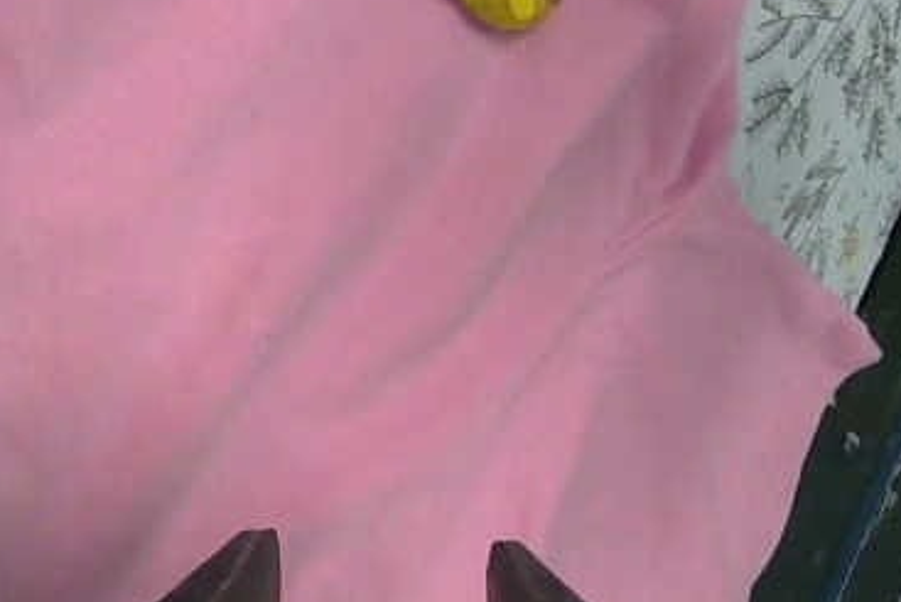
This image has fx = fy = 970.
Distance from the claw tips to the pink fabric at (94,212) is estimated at 3 inches.
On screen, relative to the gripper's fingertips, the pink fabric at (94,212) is higher.
